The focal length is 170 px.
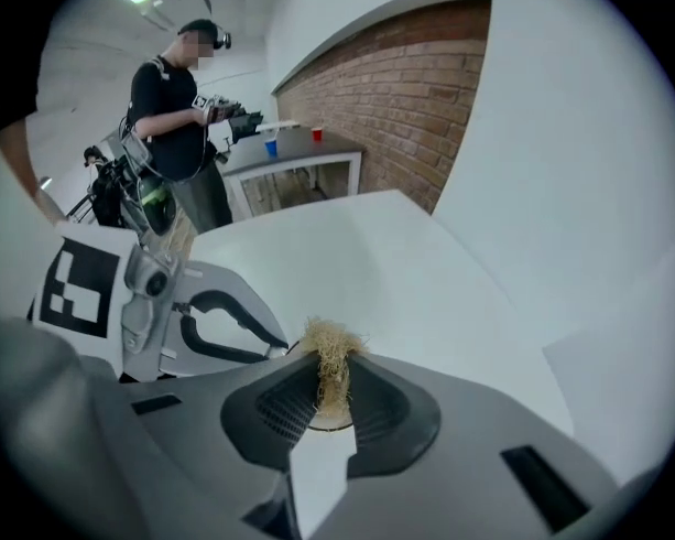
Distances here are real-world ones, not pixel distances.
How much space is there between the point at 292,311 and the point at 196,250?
1.001 feet

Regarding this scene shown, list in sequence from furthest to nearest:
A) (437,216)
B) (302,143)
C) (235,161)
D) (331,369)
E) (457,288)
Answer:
(302,143), (235,161), (437,216), (457,288), (331,369)

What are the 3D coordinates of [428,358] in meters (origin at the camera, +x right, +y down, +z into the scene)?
(0.132, 0.128, 0.207)

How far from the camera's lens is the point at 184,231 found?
1.769 metres

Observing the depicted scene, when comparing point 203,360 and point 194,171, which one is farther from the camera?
point 194,171

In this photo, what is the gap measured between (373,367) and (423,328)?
0.629 feet

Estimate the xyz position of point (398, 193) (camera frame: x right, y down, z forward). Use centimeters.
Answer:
(18.7, -23.5, 46.7)

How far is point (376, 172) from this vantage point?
32.95 inches

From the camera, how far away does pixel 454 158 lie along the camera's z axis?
421mm

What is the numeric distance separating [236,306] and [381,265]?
249 millimetres

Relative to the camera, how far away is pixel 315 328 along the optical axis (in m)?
0.110

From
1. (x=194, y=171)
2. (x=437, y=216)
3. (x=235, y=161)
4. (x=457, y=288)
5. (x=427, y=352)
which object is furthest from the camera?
(x=235, y=161)

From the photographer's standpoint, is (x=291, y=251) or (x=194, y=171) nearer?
(x=291, y=251)

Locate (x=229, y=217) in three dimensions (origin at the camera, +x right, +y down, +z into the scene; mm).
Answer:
(-766, -370, 1026)

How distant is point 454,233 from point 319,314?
0.368 m

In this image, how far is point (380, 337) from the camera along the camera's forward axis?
8.99 inches

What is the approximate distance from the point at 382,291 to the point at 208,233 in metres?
0.446

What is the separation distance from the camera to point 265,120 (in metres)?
3.043

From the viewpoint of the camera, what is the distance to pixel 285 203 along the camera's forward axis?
1.749 meters

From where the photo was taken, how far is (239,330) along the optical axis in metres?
0.236

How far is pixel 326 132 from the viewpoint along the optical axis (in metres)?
1.094

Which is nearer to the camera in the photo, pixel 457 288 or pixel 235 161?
pixel 457 288

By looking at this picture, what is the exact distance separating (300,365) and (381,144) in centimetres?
96.2
